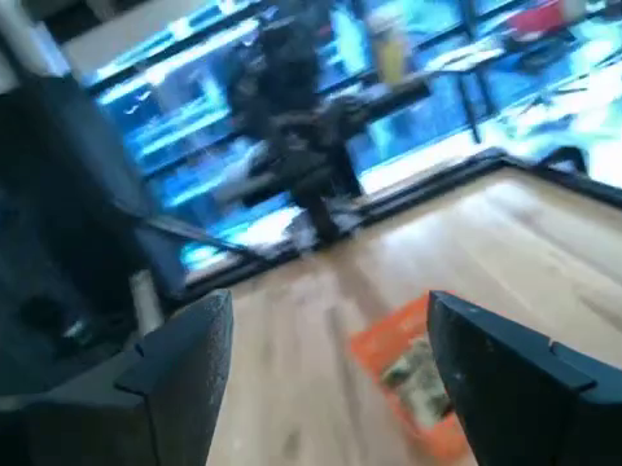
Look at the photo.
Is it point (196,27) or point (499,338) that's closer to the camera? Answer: Point (499,338).
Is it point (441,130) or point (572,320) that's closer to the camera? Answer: Point (572,320).
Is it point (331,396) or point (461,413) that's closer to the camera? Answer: Point (461,413).
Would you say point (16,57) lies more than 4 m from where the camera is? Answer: No.
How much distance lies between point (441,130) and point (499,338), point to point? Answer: 3.264 m.
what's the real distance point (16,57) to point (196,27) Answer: 1.314 m.
